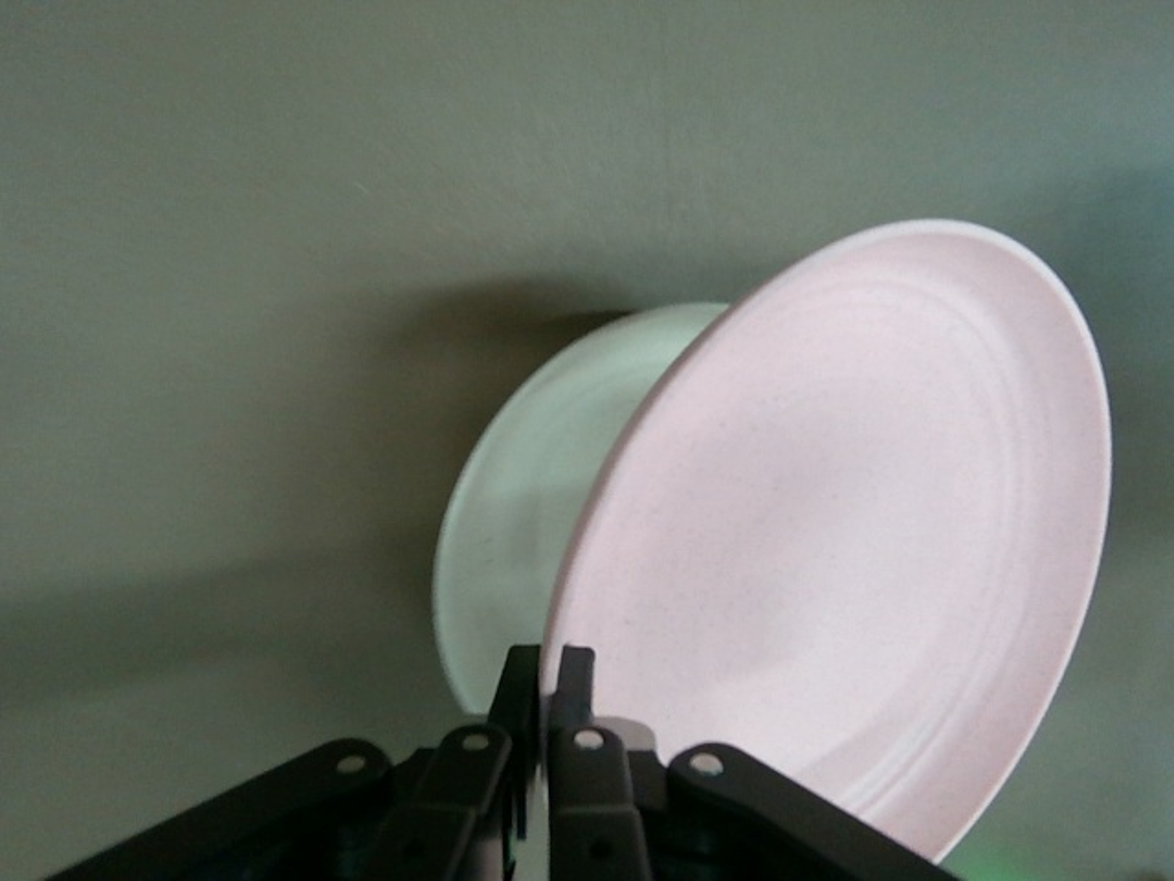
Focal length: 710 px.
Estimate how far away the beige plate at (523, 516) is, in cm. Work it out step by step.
Actual size ~ 13.8 cm
Edge pixels: (440, 665), (633, 317)
Apparent size = sqrt((633 - 440)**2 + (665 - 317)**2) = 398 px
Distance from the camera = focal length * actual size / apparent size = 710 * 13.8 / 398 = 24.6 cm
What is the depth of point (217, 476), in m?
0.23
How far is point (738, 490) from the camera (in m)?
0.17
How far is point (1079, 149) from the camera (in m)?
0.36
